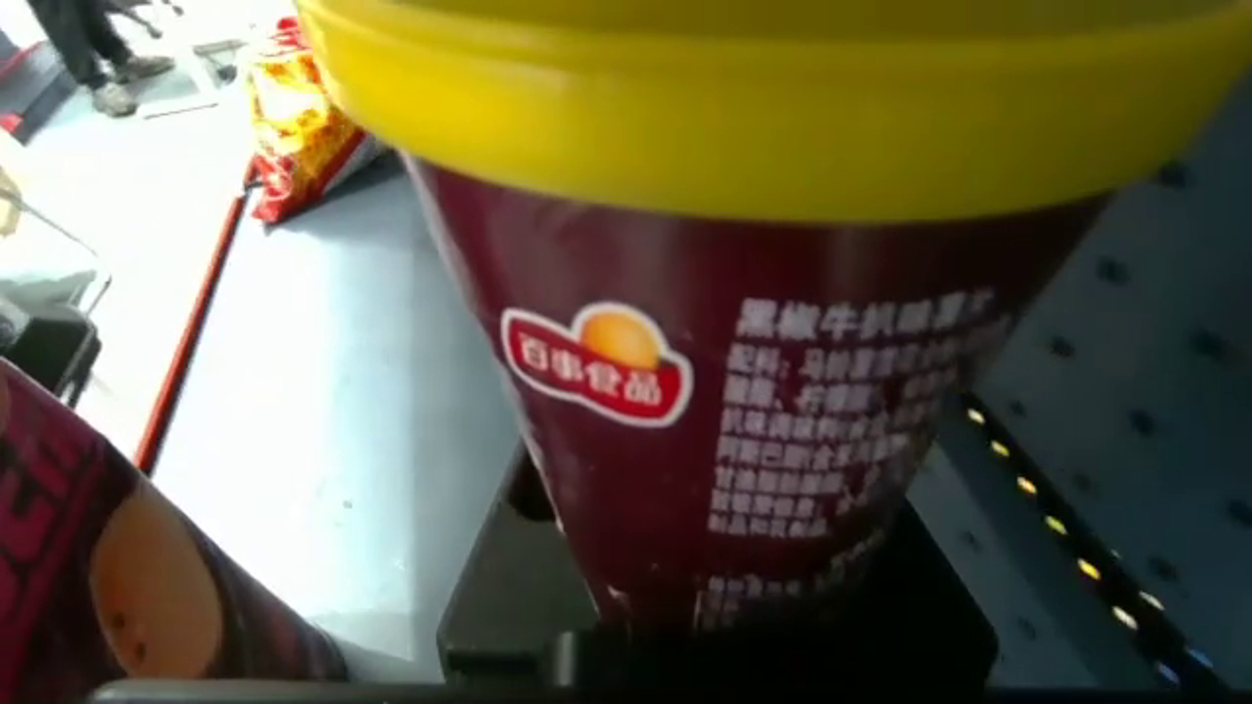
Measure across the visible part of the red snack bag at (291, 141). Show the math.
True span ~ 8.2 cm
Edge pixels: (247, 78), (325, 190)
Span in the image = sqrt((325 - 247)**2 + (190 - 78)**2) = 136 px
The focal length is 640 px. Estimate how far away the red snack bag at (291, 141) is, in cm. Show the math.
Distance from the camera = focal length * true span / span in the image = 640 * 8.2 / 136 = 38.6 cm
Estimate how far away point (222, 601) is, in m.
0.163
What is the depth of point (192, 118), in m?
2.148
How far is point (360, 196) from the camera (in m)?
0.399
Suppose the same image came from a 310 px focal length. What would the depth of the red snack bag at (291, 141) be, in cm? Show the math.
Distance from the camera = focal length * true span / span in the image = 310 * 8.2 / 136 = 18.7 cm
